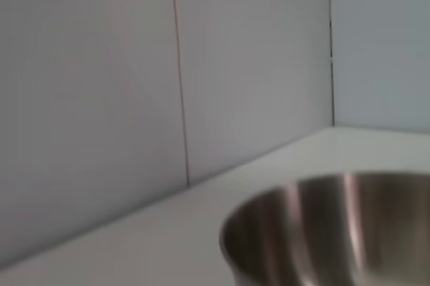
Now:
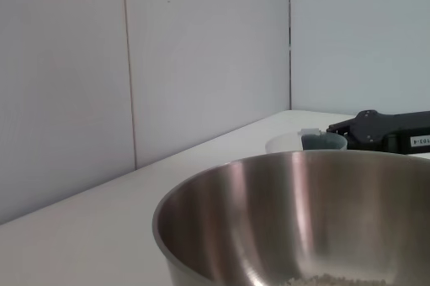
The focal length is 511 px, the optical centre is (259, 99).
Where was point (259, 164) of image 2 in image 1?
[313, 186]
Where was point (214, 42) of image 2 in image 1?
[260, 63]
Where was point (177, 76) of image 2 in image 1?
[227, 97]
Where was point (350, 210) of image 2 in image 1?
[401, 229]
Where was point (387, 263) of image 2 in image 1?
out of view
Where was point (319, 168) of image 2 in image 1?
[370, 188]
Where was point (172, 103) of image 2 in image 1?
[221, 123]
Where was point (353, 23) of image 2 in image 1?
[395, 40]
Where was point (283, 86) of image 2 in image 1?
[326, 103]
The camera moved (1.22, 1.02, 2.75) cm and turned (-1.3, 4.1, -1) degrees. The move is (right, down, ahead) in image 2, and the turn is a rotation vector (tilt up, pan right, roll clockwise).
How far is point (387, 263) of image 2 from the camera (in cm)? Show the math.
Same point in image 1: out of view, so can't triangulate
Depth by eye: about 37.5 cm
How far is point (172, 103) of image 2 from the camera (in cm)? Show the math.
Same point in image 1: (221, 123)
Lens distortion: small
Without the rotation = (221, 123) rotated by (1.3, -4.1, 1) degrees = (184, 111)
Shift in x = 184 - 172 = 12 px
Pixels from centre = 184 - 259 = -75 px
Depth = (focal length * move right - pixels from centre * move ahead) / shift = (511 * 1.22 - (-75) * 2.75) / 12 = (623.42 - (-206.25)) / 12 = 829.67 / 12 = 69.1 cm
